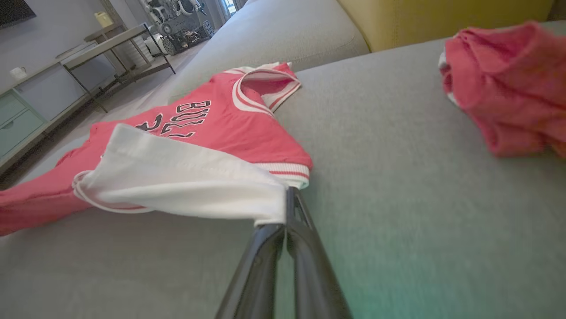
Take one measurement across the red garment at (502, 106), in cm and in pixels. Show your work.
True size: about 7.3 cm
Endpoints: (502, 30), (502, 155)
Apparent size = 155 - 30 = 125 px
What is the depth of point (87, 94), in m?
2.104
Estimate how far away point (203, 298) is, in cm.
13.8
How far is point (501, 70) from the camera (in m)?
0.107
